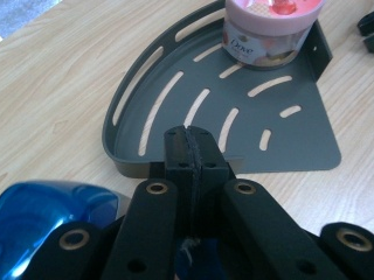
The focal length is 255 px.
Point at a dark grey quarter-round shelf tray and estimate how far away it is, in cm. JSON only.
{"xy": [289, 140], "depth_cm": 25.2}
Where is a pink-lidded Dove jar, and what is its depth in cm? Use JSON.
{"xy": [271, 27], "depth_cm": 24.0}
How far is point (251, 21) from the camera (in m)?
0.24
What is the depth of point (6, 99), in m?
0.32
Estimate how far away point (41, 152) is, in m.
0.28
